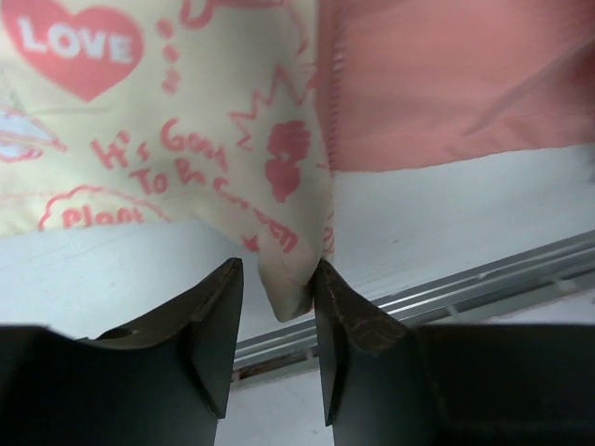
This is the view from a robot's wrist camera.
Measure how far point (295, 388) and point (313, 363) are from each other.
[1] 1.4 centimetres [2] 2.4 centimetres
2
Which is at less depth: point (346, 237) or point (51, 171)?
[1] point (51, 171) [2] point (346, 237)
1
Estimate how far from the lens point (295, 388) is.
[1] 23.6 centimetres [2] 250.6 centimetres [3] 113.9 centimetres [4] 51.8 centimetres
1
